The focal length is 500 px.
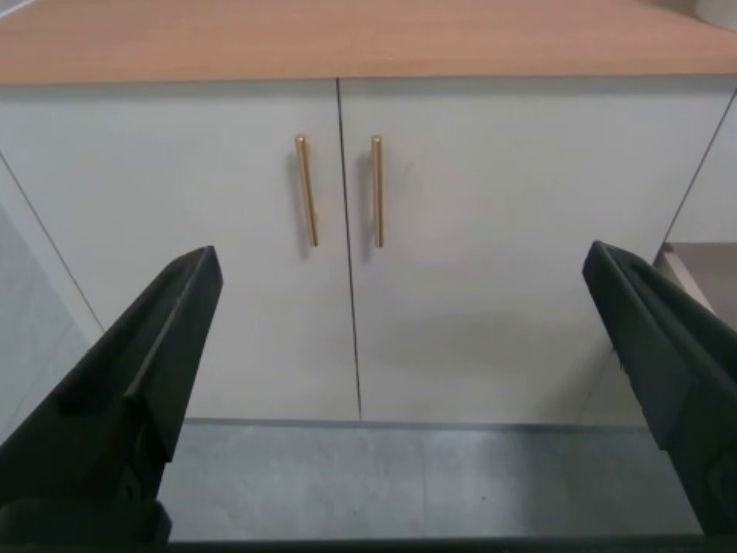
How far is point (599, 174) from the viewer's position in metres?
0.58

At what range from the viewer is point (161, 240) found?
66.1 cm

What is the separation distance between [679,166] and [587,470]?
676 mm

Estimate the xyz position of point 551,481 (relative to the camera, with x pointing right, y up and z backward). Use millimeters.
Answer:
(365, -408, -982)

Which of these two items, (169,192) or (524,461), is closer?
(169,192)

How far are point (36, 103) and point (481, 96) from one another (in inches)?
18.64

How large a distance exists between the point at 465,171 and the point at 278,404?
1.902 ft

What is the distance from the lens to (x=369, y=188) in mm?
602

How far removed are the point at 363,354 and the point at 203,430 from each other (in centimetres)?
46.6

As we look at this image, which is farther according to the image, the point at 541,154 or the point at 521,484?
the point at 521,484

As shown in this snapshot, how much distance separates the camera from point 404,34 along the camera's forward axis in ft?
1.81

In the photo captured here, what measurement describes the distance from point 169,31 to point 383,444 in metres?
0.83

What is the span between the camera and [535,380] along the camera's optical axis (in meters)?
0.86

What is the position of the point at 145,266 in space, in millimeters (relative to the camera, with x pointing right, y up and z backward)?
(-309, 13, -694)

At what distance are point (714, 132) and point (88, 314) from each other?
33.95 inches

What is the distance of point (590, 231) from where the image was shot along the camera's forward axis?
633mm

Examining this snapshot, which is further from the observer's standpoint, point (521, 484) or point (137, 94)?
point (521, 484)

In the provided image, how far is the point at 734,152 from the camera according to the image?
553 millimetres

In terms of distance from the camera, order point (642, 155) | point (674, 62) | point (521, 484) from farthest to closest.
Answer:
point (521, 484), point (642, 155), point (674, 62)

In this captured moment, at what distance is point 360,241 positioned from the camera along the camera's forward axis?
658 mm

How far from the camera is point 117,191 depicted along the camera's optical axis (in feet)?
2.00

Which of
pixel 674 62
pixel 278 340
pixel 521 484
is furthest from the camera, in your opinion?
pixel 521 484

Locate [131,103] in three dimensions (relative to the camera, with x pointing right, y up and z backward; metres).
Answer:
(-0.252, 0.183, -0.532)
